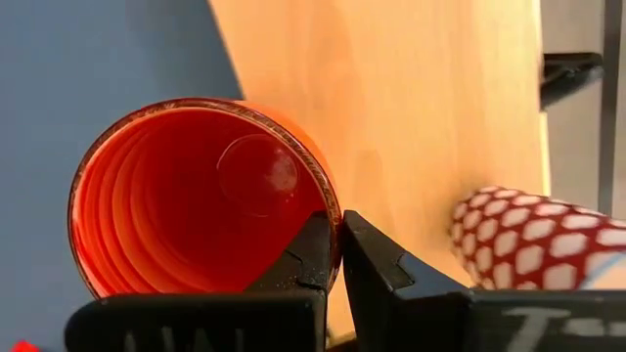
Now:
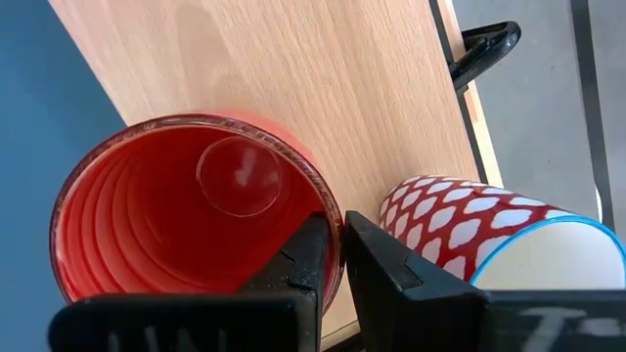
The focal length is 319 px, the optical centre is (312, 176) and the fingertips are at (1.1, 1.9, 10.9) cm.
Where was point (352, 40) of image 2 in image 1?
[460, 59]
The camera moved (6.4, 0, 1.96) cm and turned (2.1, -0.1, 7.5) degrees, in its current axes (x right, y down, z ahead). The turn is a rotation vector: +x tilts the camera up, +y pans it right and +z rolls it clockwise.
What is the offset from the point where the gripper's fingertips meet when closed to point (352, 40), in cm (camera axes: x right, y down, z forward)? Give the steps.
In image 1: (460, 59)
Lens distortion: small
Without the rotation = (460, 59) rotated by (-2.1, 0.1, -7.5) degrees = (443, 54)
Parallax in x = 443 - 352 = 91 px
Pixels from centre = 443 - 312 = 131 px
Depth = (focal length * move right - pixels from centre * move ahead) / parallax = (319 * 6.4 - 131 * 1.96) / 91 = (2041.6 - 256.76) / 91 = 1784.84 / 91 = 19.6 cm
Right of the camera = (x - centre x) * depth / focal length = (352 - 312) * 19.6 / 319 = 2.5 cm
Down from the camera = (y - centre y) * depth / focal length = (40 - 176) * 19.6 / 319 = -8.4 cm
From the fingertips = (right, down, depth) - fingertips = (2.5, -8.4, 19.6) - (1.1, 1.9, 10.9) = (1.4, -10.3, 8.7) cm
Would closing now pinch that exact spot? no
